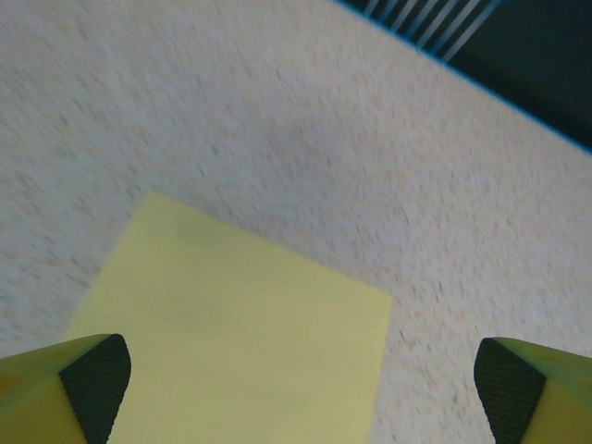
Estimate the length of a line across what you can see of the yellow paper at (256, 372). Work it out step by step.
Physical size ≈ 19.4 cm
Endpoints: (88, 298), (370, 422)
Apparent size = √((370 - 88)² + (422 - 298)²) = 308 px
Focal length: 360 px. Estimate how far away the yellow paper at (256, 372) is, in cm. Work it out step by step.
Distance = focal length · physical size / apparent size = 360 · 19.4 / 308 = 22.7 cm
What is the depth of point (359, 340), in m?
0.256
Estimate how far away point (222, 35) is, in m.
0.325
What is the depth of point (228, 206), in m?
0.262
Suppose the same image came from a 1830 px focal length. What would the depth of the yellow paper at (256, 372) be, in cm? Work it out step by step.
Distance = focal length · physical size / apparent size = 1830 · 19.4 / 308 = 115.3 cm
